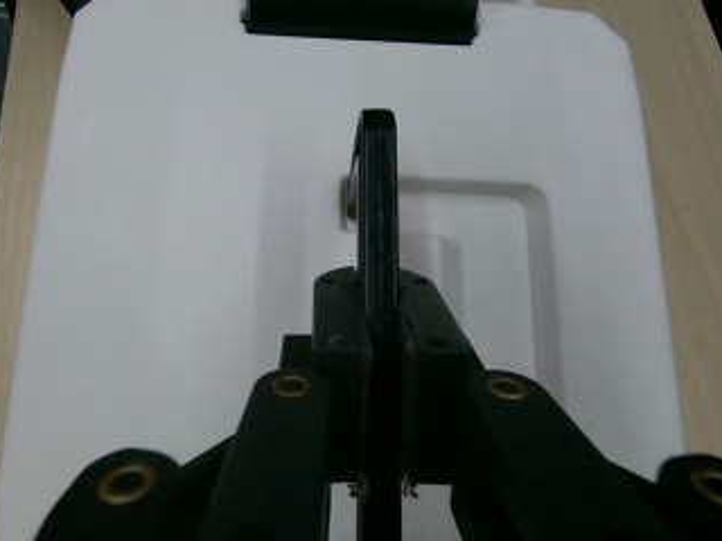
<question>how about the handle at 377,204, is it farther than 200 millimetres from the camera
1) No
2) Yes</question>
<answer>1) No</answer>
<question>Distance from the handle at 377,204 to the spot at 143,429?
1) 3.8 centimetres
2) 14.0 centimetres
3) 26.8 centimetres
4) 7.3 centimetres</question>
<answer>4) 7.3 centimetres</answer>
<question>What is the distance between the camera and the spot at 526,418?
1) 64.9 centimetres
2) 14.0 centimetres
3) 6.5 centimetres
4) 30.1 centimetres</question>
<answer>3) 6.5 centimetres</answer>
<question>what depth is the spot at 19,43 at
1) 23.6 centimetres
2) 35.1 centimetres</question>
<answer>2) 35.1 centimetres</answer>
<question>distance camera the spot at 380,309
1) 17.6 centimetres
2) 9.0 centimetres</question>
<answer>2) 9.0 centimetres</answer>
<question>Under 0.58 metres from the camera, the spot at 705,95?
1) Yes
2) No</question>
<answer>1) Yes</answer>
